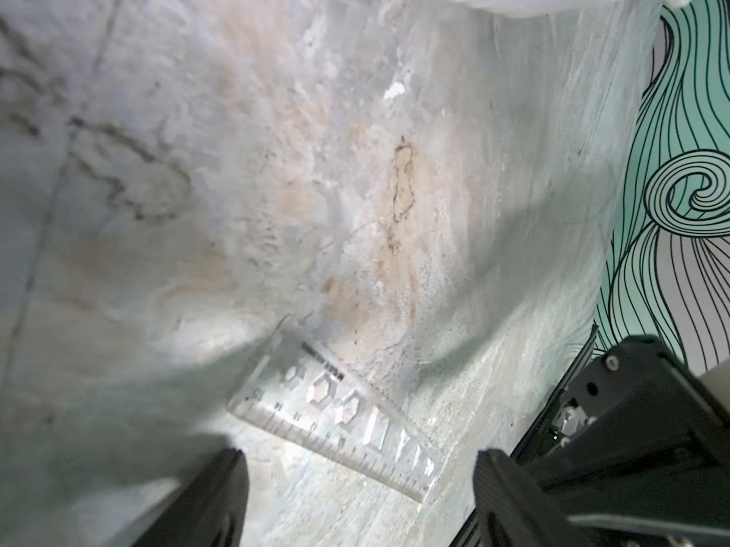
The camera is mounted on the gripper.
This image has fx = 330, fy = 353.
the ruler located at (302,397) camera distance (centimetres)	11
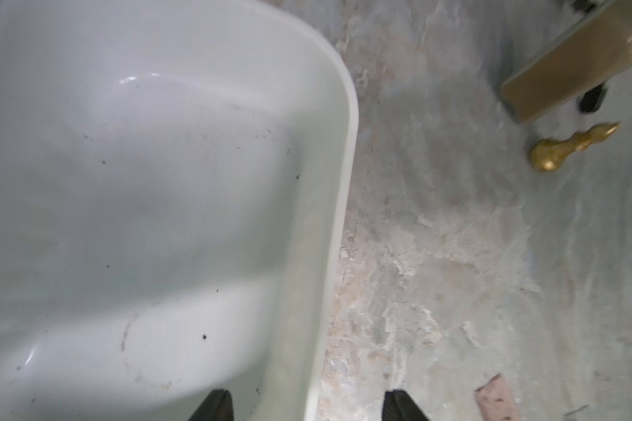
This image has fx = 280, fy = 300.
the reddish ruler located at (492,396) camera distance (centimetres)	22
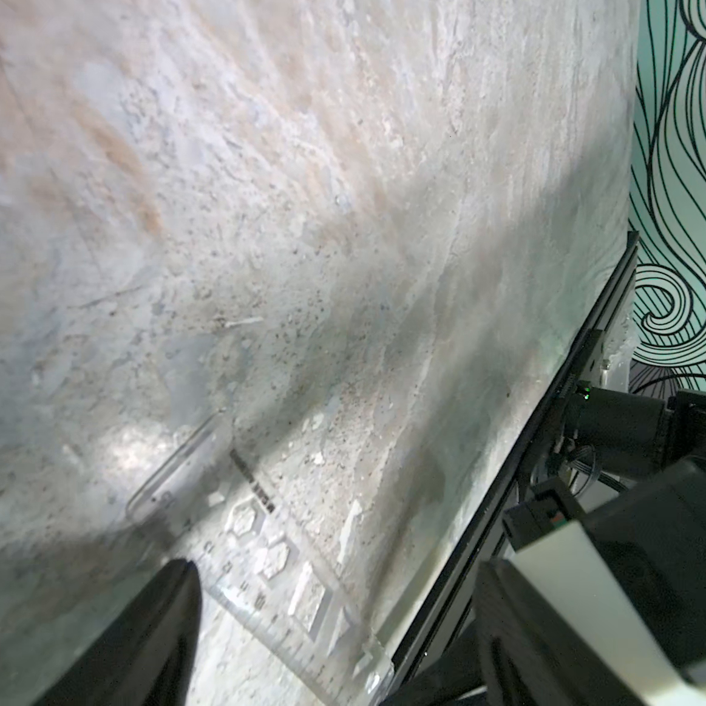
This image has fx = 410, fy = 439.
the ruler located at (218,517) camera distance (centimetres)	11
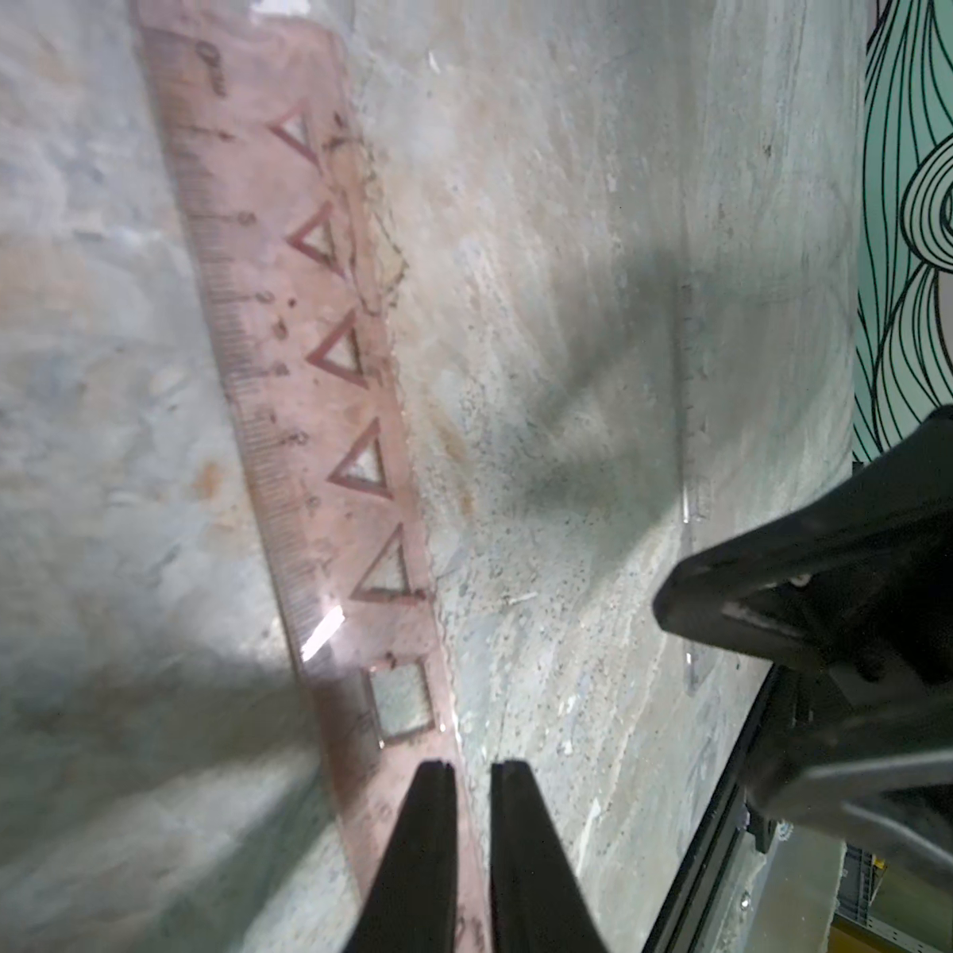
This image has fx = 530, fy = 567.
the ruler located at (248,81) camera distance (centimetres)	8
